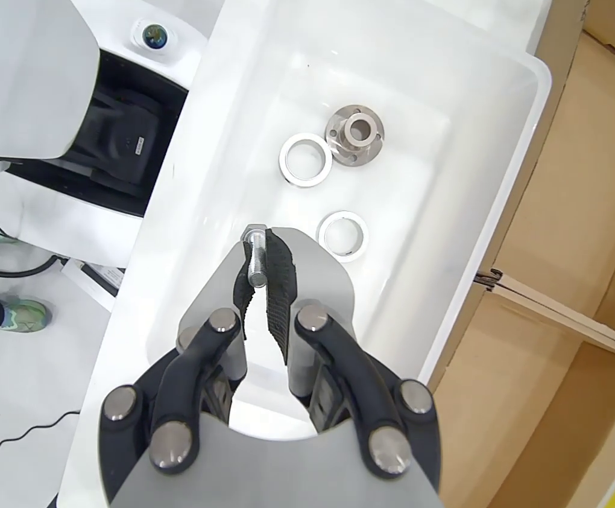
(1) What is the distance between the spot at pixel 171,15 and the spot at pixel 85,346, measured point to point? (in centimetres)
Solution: 105.0
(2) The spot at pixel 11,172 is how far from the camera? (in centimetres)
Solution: 50.5
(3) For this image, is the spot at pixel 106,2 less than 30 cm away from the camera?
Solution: no
